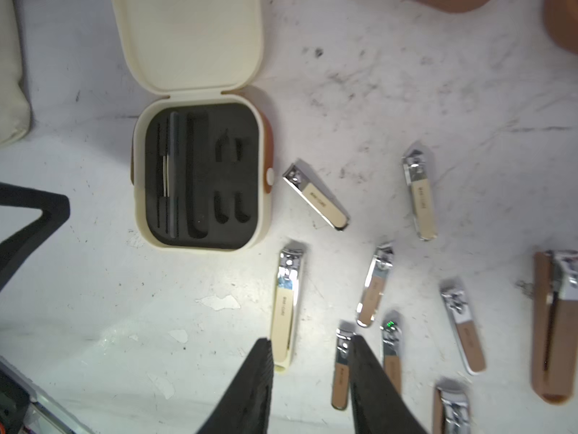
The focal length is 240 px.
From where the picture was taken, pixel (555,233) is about 138 mm away.
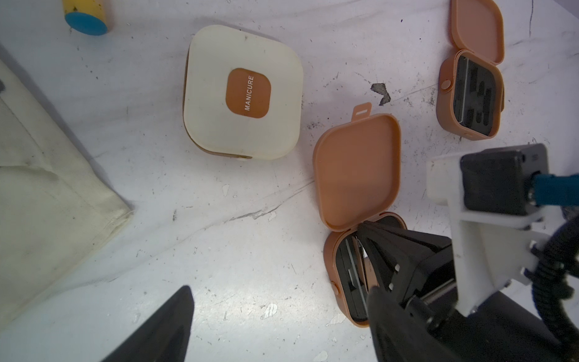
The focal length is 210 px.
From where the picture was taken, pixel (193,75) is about 175 mm away.
